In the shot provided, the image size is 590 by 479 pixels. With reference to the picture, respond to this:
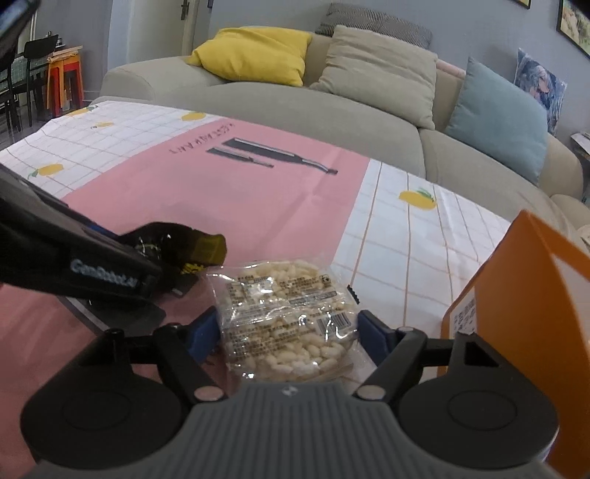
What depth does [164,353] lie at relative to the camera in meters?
0.071

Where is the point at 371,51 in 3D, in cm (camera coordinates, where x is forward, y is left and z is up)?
(78.3, -28.5, 71.2)

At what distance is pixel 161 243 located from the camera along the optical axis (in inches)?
6.08

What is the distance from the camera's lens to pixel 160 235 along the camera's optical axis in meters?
0.153

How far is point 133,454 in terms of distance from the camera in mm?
34

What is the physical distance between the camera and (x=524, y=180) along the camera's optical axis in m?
0.655

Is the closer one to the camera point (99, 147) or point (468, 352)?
point (468, 352)

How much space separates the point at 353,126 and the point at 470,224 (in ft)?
1.144

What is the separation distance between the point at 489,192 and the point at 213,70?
92.0 centimetres

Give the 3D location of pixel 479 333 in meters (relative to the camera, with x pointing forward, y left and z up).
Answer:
(0.126, -0.108, -0.049)

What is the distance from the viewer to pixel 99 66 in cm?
147.7

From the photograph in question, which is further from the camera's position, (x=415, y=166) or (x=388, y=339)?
(x=415, y=166)

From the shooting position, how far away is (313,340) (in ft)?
0.381

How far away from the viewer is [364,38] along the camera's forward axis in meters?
0.787

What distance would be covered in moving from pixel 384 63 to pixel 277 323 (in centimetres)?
100.5

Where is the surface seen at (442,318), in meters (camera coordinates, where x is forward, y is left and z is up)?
(0.196, -0.122, -0.057)

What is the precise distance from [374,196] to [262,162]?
14.8cm

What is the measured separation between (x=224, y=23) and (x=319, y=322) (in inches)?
65.44

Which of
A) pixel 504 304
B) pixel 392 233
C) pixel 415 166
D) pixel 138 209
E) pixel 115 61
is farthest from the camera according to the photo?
pixel 115 61

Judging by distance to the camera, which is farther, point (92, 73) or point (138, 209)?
point (92, 73)

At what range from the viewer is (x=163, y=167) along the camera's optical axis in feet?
0.977

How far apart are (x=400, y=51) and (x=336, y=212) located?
0.913 m

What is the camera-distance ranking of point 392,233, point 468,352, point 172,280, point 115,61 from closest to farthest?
point 468,352 → point 172,280 → point 392,233 → point 115,61
